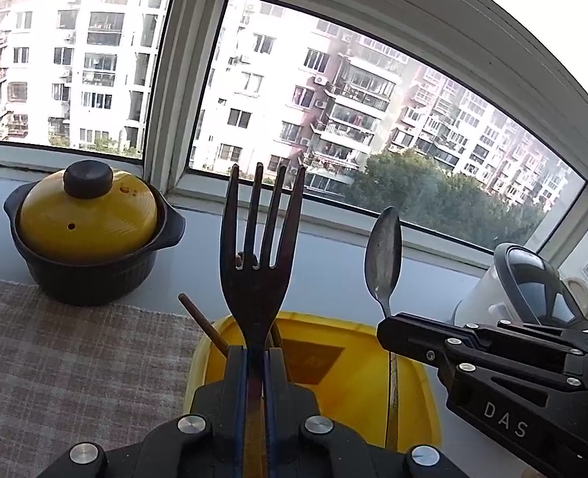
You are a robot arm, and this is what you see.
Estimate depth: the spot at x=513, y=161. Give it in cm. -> 56.5 centimeters, roughly.
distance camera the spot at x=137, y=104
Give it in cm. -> The camera is 43.8 centimeters from the spot at x=137, y=104.
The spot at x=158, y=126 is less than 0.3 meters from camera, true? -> nope
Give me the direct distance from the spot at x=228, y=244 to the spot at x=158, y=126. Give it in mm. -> Around 357 millimeters.
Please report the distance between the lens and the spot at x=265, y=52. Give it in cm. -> Somewhere near 41.9 centimeters.
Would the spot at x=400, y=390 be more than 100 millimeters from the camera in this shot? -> yep
